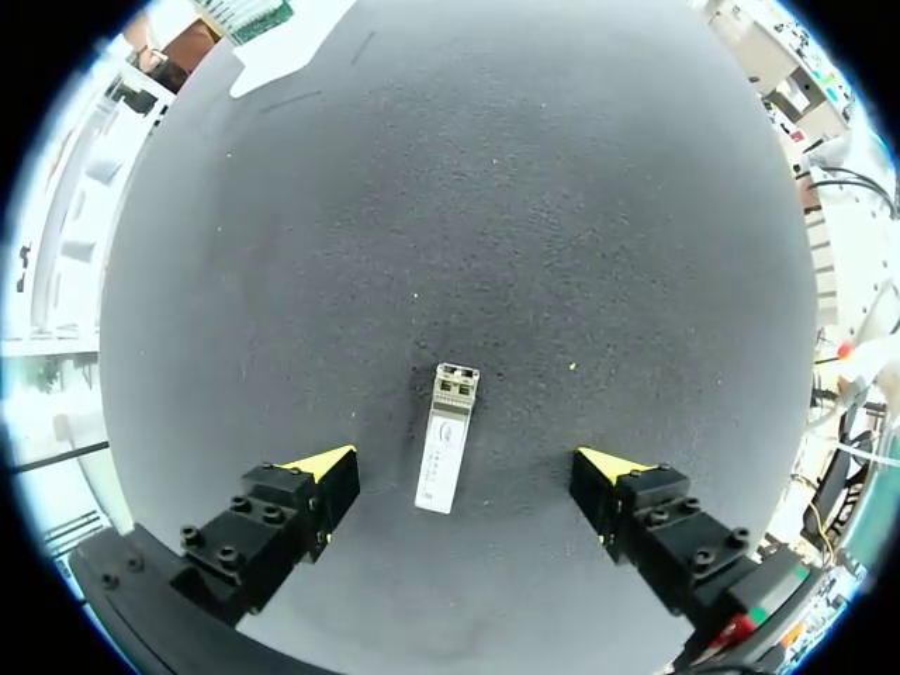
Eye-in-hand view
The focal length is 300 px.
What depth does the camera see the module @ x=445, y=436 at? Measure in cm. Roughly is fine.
Its depth is about 10 cm.

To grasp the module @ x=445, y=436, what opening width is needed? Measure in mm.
14 mm or so.

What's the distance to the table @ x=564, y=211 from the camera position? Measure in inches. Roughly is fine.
About 4 in from the camera.

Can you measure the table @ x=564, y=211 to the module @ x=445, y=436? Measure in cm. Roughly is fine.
I get 9 cm.

